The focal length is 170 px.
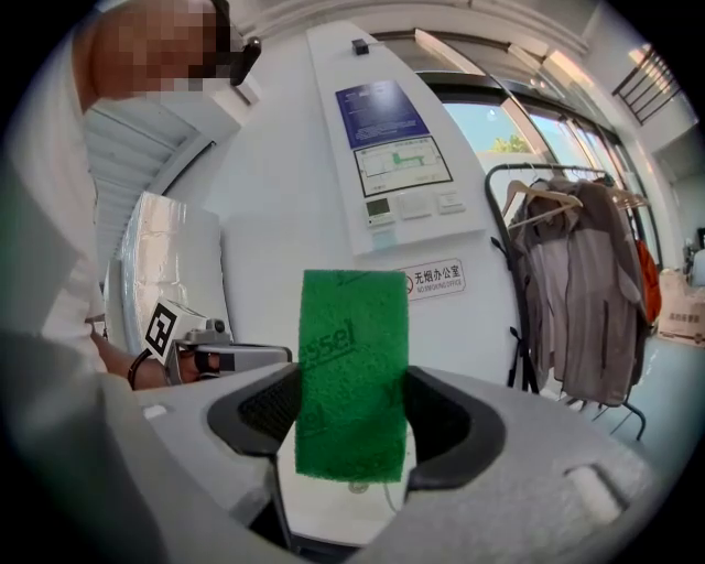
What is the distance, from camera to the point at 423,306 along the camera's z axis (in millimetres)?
504

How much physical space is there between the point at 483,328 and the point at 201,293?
1.014 m

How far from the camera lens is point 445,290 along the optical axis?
1.602 feet

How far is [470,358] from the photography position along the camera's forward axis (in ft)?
1.462

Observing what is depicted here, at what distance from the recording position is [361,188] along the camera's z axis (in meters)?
0.515

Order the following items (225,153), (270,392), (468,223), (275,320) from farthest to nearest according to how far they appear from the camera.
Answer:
(225,153) → (275,320) → (468,223) → (270,392)

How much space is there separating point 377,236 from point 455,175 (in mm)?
345

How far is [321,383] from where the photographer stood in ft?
0.283

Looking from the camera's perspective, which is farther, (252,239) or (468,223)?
(252,239)

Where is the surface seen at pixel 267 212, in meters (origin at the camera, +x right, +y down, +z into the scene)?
(-0.370, -0.292, 0.633)

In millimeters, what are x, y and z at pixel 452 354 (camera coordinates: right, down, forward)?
(316, 238, 464)

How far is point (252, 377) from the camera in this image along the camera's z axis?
2.59 inches

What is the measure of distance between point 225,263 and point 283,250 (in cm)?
34.4

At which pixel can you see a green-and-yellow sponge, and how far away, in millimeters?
[353, 369], 88 millimeters

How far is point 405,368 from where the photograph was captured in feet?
0.282

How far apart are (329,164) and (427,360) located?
804 millimetres

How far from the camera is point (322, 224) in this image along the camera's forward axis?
1.912ft

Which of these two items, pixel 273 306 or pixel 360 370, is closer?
pixel 360 370
